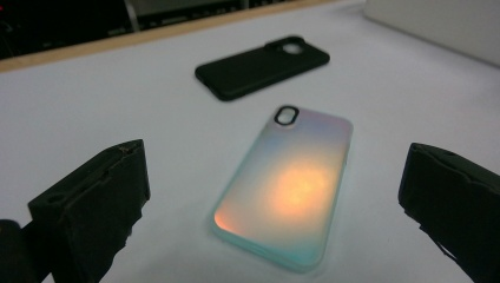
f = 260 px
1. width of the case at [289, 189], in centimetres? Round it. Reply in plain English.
The breadth of the case at [289, 189] is about 8 centimetres.
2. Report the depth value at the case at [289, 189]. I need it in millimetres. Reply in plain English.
Along the camera's viewing axis, the case at [289, 189] is 193 millimetres out.
